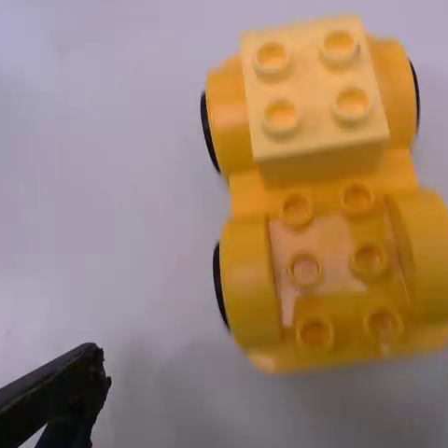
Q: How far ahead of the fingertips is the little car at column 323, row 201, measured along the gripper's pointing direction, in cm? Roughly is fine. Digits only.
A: 2
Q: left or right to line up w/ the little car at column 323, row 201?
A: right
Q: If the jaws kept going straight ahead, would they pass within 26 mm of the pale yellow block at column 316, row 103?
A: No.
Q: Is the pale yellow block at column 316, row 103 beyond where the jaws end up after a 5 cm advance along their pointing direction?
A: No.
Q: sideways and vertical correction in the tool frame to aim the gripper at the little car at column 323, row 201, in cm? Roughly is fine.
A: 1 to the right / 4 up
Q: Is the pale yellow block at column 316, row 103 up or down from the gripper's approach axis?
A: up
